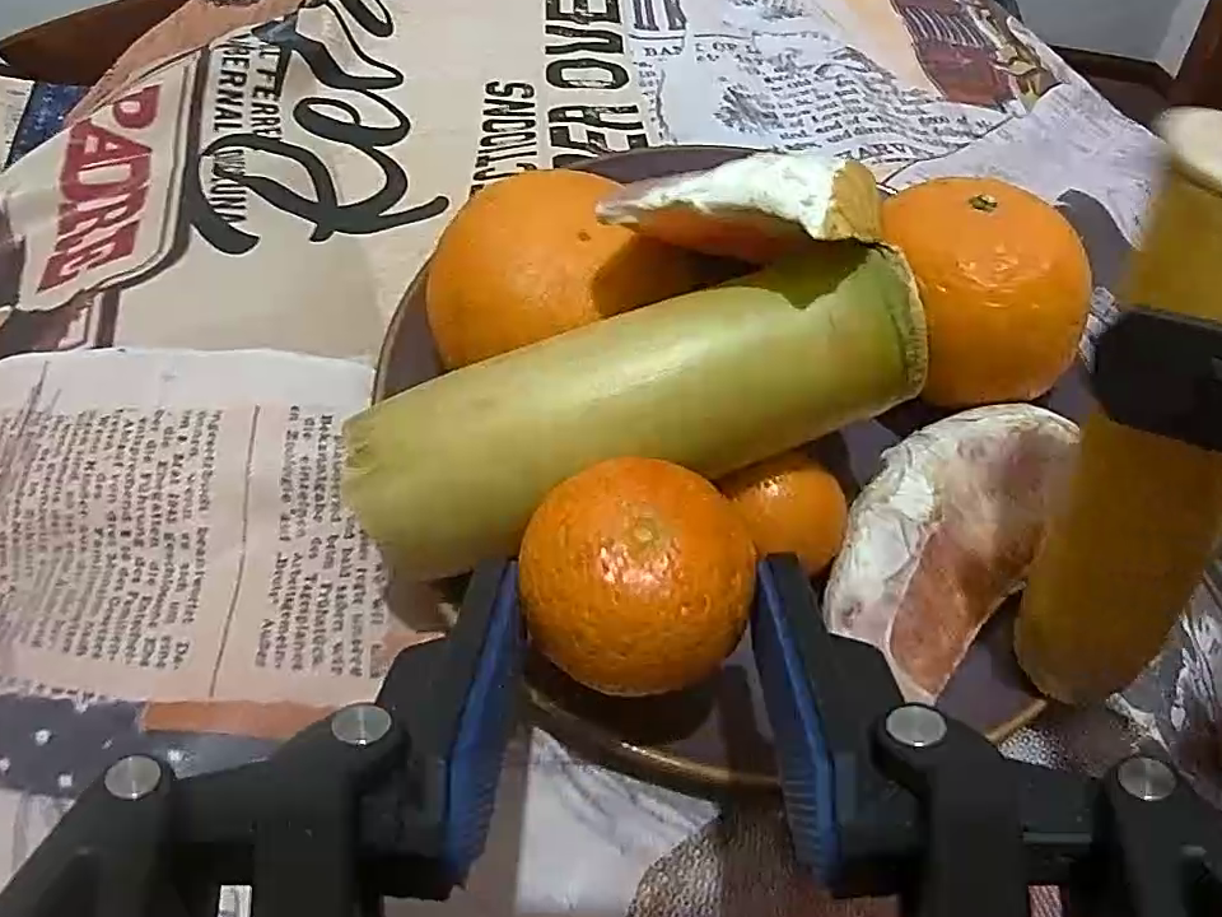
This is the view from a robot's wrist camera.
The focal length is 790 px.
**Question:** With sorted(objs, key=lambda o: -o.x), would the peeled citrus segment appear before or after a detection at the image's centre column?
**Answer:** before

**Question:** If the small mandarin at (639,594) slides right in the image, does the sideways gap between it and the peeled citrus segment get smaller?
**Answer:** yes

**Question:** With two side-by-side cameras at this spot, which would have the smaller pixel offset between views: the small mandarin at (639,594) or the peeled citrus segment?
**Answer:** the peeled citrus segment

